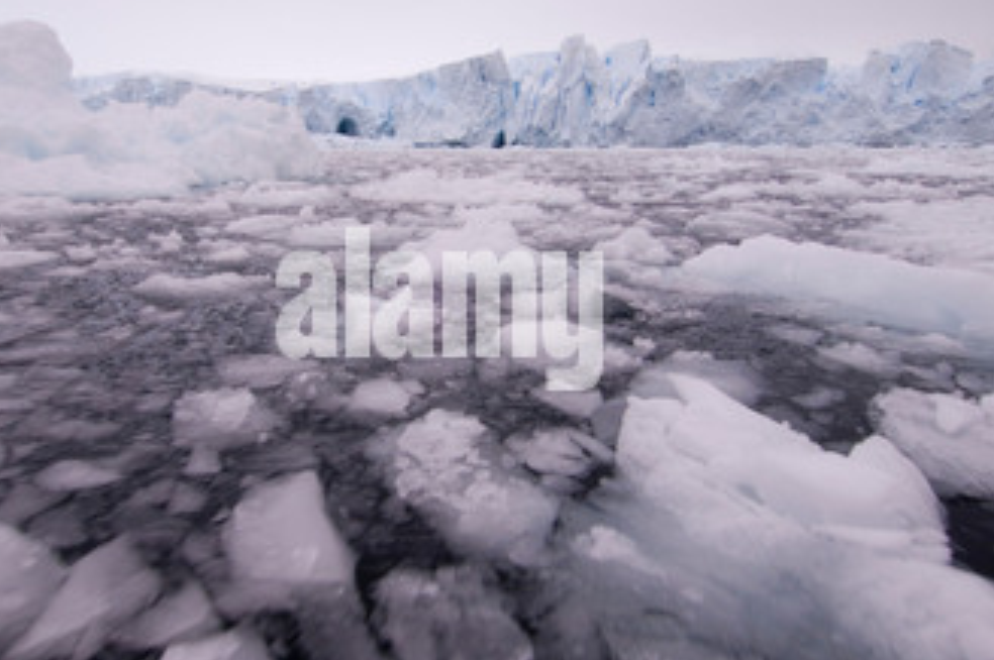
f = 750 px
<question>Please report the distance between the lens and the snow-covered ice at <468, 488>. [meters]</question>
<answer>About 2.02m</answer>
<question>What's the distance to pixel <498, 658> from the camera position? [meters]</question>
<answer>About 1.56m</answer>
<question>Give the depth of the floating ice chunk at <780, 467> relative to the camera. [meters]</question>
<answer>About 1.96m</answer>
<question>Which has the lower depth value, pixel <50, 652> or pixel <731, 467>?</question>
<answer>Pixel <50, 652></answer>
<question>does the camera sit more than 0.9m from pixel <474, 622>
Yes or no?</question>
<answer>Yes</answer>
